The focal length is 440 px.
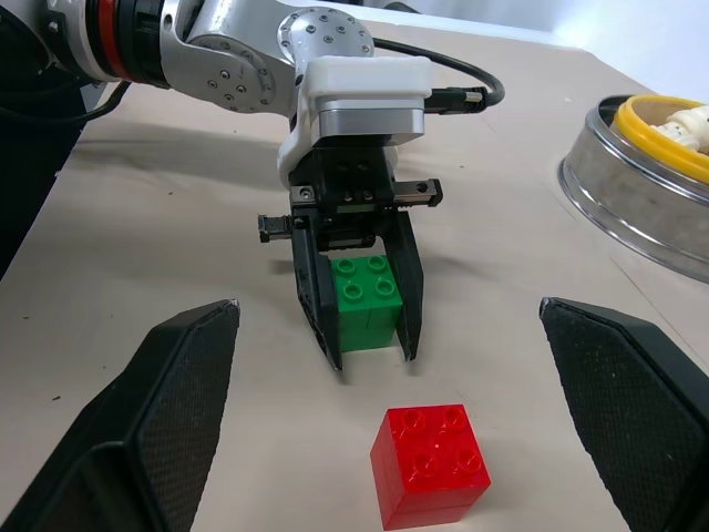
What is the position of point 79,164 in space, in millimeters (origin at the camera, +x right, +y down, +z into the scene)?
(-186, -70, 299)

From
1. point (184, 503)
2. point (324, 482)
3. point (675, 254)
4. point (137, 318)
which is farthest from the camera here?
point (675, 254)

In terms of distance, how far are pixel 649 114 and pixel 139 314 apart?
0.442m

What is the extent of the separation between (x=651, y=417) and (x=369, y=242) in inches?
6.89

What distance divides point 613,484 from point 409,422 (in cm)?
8.4

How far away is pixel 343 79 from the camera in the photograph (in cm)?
15.3

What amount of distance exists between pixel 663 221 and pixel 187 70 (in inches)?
13.06

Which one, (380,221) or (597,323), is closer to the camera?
(597,323)

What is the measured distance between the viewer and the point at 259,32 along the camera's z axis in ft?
0.743

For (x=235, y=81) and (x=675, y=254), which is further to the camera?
(x=675, y=254)

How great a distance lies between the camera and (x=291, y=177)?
0.221 metres

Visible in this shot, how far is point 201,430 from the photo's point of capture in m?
0.077

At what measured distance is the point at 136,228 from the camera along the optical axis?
0.848 ft

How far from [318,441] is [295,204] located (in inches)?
4.13

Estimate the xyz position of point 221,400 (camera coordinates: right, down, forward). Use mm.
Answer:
(-26, 27, 88)

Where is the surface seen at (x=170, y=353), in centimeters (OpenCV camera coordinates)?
(-2.8, 1.4, 6.9)

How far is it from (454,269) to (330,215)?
0.102 metres

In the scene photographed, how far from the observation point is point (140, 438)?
0.187 ft

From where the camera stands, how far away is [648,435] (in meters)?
0.066

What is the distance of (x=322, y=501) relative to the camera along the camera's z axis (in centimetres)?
16.2

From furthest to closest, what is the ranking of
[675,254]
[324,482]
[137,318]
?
[675,254] → [137,318] → [324,482]

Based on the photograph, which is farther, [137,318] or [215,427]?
[137,318]

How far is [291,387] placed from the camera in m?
0.197
